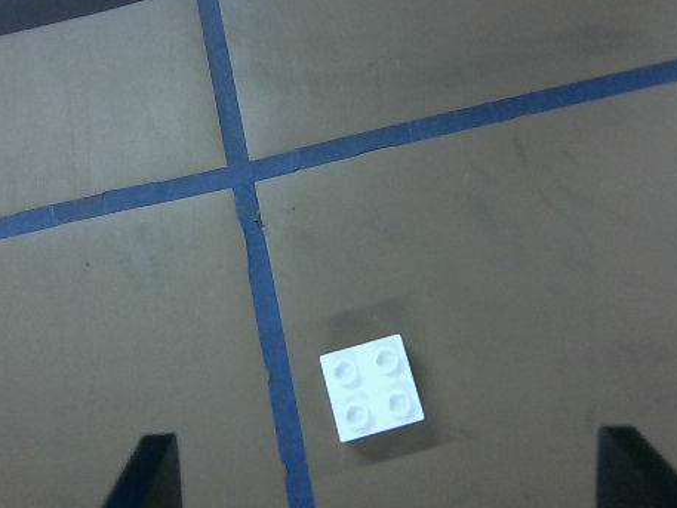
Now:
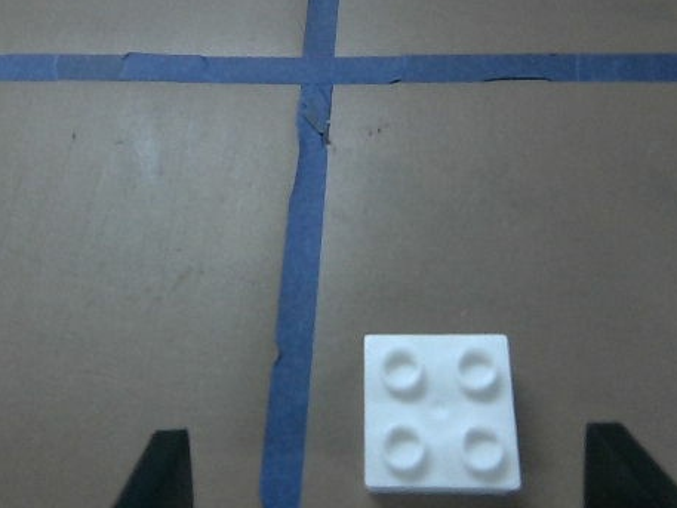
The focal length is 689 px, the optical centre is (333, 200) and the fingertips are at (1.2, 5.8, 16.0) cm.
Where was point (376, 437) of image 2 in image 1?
[341, 414]
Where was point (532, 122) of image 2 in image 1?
[389, 178]
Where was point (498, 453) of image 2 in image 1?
[408, 404]
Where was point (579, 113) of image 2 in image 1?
[418, 165]
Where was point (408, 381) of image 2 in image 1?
[350, 378]
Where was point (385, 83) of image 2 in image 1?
[289, 173]
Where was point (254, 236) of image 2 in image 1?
[231, 302]
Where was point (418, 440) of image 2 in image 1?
[364, 409]
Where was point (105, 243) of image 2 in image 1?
[136, 333]
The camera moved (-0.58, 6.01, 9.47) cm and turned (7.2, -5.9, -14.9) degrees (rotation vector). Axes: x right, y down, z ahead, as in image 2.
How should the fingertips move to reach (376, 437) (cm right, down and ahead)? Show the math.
Same point in image 1: (341, 414)
Lens distortion: small
With the camera's turn undone = (341, 414) rotated by (-7.2, 5.9, 14.9) degrees = (344, 517)
Shift in y = 517 - 437 = 80 px
Pixels from centre = 517 - 200 = 317 px
Depth = (focal length * move down - pixels from centre * move ahead) / shift = (689 * 6.01 - 317 * 9.47) / 80 = (4140.89 - 3001.99) / 80 = 1138.9 / 80 = 14.2 cm
Right of the camera = (x - centre x) * depth / focal length = (376 - 333) * 14.2 / 689 = 0.9 cm
Down from the camera = (y - centre y) * depth / focal length = (437 - 200) * 14.2 / 689 = 4.9 cm
Offset = (right, down, depth) - fingertips = (0.9, 4.9, 14.2) - (1.2, 5.8, 16.0) = (-0.3, -0.9, -1.8) cm
Would the fingertips close on that exact spot? maybe
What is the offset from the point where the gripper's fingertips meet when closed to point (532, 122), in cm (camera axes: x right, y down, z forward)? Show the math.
Same point in image 1: (389, 178)
Lens distortion: small
With the camera's turn undone = (389, 178) rotated by (-7.2, 5.9, 14.9) degrees = (454, 289)
Shift in y = 289 - 122 = 167 px
Pixels from centre = 289 - 200 = 89 px
Depth = (focal length * move down - pixels from centre * move ahead) / shift = (689 * 6.01 - 89 * 9.47) / 167 = (4140.89 - 842.83) / 167 = 3298.06 / 167 = 19.7 cm
Right of the camera = (x - centre x) * depth / focal length = (532 - 333) * 19.7 / 689 = 5.7 cm
Down from the camera = (y - centre y) * depth / focal length = (122 - 200) * 19.7 / 689 = -2.2 cm
Offset = (right, down, depth) - fingertips = (5.7, -2.2, 19.7) - (1.2, 5.8, 16.0) = (4.5, -8.0, 3.7) cm
Would the fingertips close on that exact spot? no
